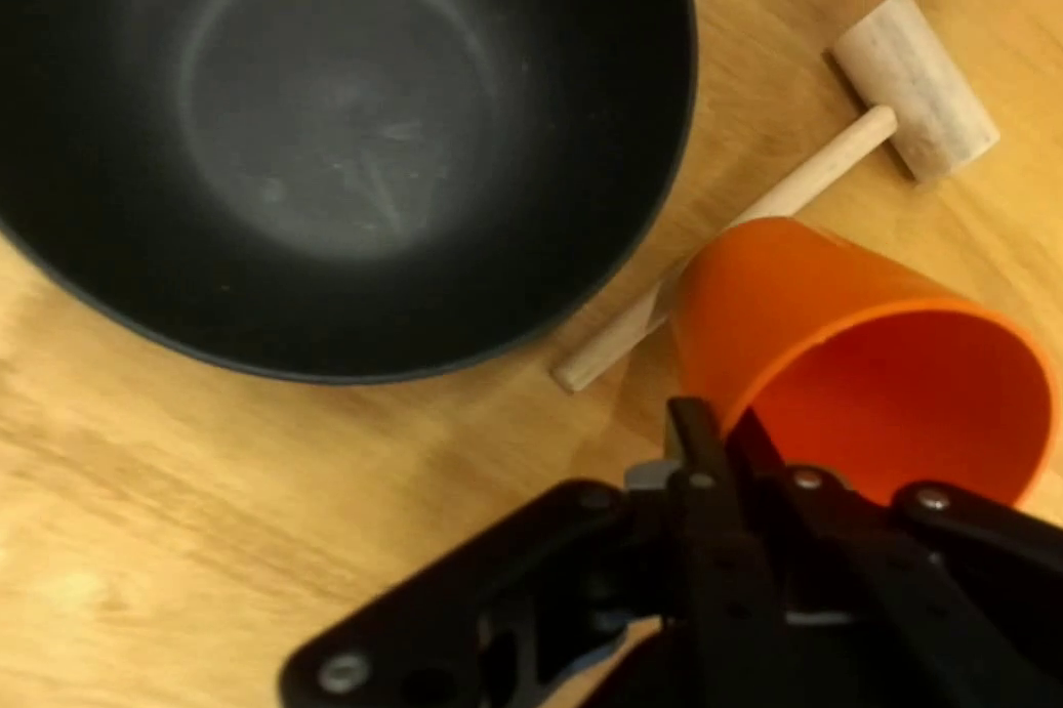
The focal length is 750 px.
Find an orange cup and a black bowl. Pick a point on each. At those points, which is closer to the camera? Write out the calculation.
Orange cup: pixel (790, 276), depth ≈ 18.5 cm
Black bowl: pixel (349, 121), depth ≈ 23.1 cm
Depths: 18.5 < 23.1
Answer: orange cup
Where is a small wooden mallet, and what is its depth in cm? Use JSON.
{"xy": [917, 89], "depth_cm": 26.0}
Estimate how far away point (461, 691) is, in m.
0.085
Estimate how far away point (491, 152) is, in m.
0.241
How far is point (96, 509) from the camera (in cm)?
21.2
